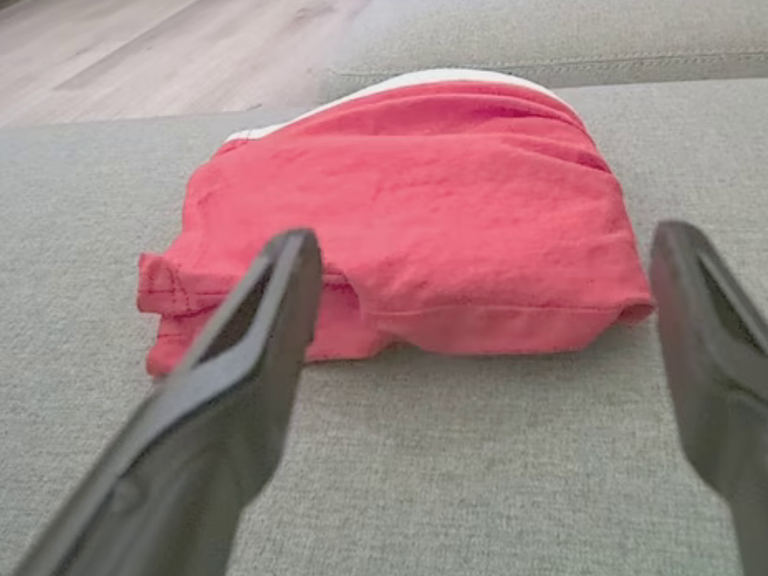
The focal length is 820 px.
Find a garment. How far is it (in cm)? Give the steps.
Location: (447, 181)
Edges: (182, 229), (623, 206)
Span in the image = √((623 - 182)² + (229 - 206)²) = 442 px
Real span ≈ 16.4 cm
Depth = focal length · real span / span in the image = 820 · 16.4 / 442 = 30.4 cm
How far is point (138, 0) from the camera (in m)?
2.548
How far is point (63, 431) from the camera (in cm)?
26.4
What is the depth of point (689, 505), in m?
0.216
